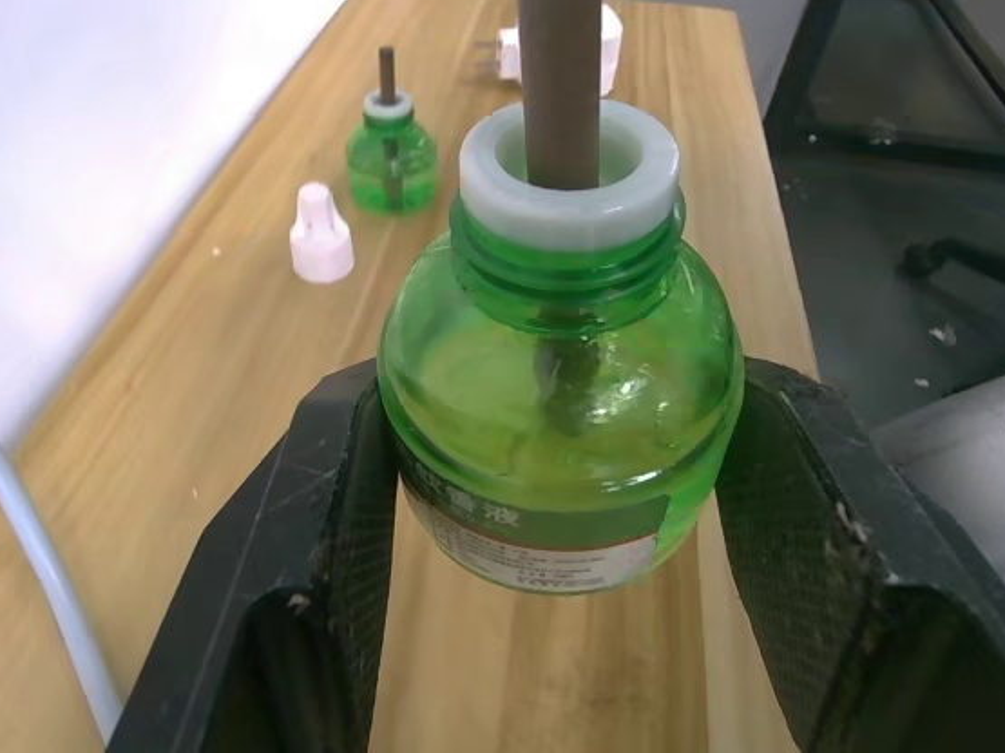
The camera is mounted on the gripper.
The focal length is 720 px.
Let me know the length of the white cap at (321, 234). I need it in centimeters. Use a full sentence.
Judging from the image, the white cap at (321, 234) is about 4.4 cm long.
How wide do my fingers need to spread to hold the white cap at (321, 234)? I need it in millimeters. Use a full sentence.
The breadth of the white cap at (321, 234) is about 25 mm.
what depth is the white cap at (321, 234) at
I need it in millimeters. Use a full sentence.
From the viewpoint of this photo, the white cap at (321, 234) is 305 mm away.
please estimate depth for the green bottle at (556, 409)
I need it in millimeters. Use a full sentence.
The green bottle at (556, 409) lies at roughly 71 mm from the camera.
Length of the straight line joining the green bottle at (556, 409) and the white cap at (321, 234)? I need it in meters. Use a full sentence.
Between the green bottle at (556, 409) and the white cap at (321, 234), the distance is 0.251 m.
